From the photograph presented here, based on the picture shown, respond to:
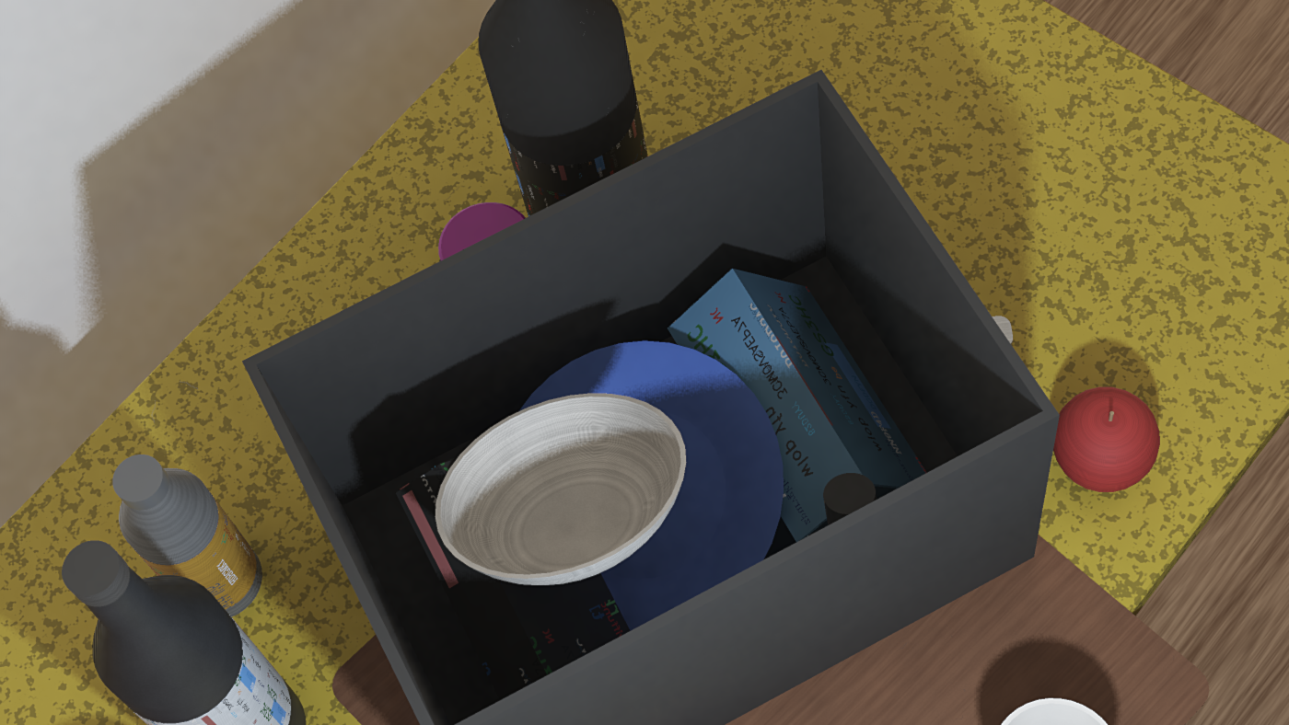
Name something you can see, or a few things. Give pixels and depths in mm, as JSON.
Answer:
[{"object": "box", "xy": [799, 389], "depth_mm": 1308}, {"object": "bottle", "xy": [174, 648], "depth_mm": 1161}]

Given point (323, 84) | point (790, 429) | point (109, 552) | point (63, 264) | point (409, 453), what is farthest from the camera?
point (323, 84)

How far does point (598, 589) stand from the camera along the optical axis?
1.291m

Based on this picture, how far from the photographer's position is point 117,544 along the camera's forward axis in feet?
4.689

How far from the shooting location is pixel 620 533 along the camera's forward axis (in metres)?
1.216

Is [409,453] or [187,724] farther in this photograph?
[409,453]

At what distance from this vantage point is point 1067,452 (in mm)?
1341

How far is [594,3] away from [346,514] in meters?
0.385

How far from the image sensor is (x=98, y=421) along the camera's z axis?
166.2 centimetres

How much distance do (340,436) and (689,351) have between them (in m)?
0.224

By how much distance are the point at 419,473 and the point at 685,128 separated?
31.5cm

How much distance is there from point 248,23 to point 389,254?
0.195 metres

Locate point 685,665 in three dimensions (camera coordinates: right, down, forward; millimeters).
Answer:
(23, 170, 1204)

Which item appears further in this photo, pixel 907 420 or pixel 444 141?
pixel 444 141

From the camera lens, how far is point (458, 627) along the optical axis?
1.376 metres

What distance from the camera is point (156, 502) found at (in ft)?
4.129

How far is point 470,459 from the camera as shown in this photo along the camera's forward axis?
1.252 meters

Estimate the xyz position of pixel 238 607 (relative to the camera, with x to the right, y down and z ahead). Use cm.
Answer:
(-26.3, 15.9, 139.3)
